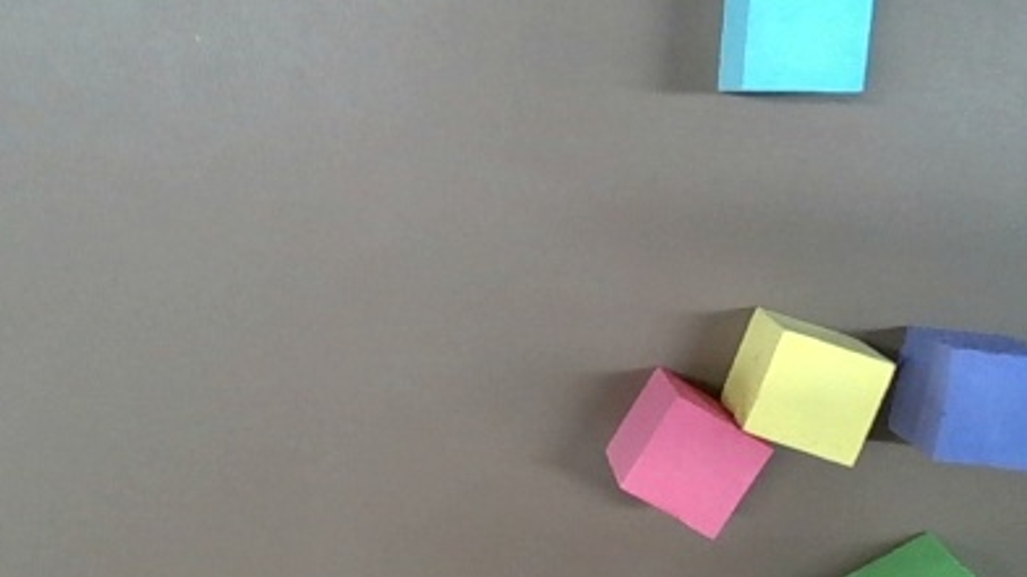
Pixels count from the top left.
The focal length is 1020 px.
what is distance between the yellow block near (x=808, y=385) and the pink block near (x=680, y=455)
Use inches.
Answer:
That's roughly 3.0in.
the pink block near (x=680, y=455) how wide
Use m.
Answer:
Somewhere near 0.074m.
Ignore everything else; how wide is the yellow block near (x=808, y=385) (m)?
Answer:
Somewhere near 0.078m.
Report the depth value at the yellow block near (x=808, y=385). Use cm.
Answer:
Close to 52.8cm.
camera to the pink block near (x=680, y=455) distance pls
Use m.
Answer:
0.536m.
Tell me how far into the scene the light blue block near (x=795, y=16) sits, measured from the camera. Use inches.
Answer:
19.2in.
